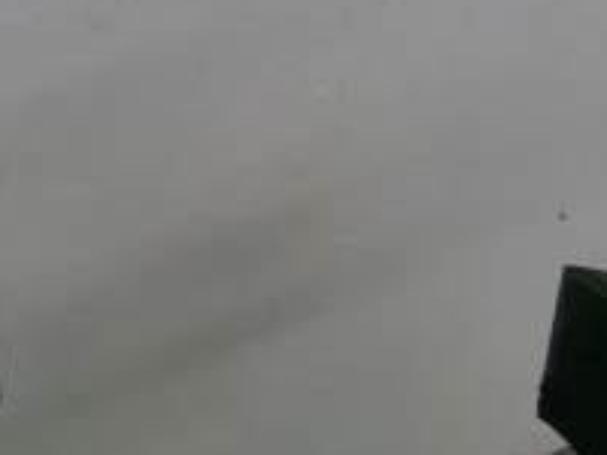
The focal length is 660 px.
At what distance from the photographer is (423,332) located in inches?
6.54

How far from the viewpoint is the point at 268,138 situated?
0.510 ft

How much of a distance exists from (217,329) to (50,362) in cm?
4.0

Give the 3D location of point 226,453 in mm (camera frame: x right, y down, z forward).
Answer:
(-19, 55, 158)

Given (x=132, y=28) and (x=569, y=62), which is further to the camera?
(x=569, y=62)

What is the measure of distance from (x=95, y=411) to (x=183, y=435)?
2.2 centimetres

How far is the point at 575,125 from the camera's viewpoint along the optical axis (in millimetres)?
171

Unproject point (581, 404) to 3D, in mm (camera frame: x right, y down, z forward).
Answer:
(35, 23, 89)

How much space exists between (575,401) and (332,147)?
85 mm

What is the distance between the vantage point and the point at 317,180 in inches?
6.24

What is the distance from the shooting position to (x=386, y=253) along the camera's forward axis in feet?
0.54

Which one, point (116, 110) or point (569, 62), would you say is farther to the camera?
point (569, 62)

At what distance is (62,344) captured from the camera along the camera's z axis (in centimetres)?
14.8

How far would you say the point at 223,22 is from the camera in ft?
0.50

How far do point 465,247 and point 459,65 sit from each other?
0.04 meters

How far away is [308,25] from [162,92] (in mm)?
37

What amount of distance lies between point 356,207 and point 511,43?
0.05 metres

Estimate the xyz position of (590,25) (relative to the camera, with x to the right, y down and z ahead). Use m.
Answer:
(0.067, -0.048, 0.170)

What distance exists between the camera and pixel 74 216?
0.483ft

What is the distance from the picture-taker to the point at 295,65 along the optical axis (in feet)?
0.51
